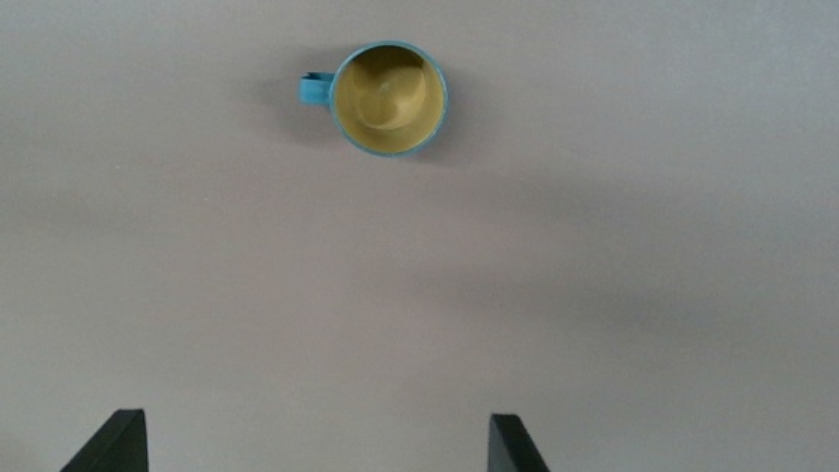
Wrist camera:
sideways alignment to the cup ... Right: 3.5 cm
the cup vertical displacement from TCP boresight, wrist camera ... Up: 12.2 cm
approach-axis distance from the fingertips to the cup ... 35.7 cm
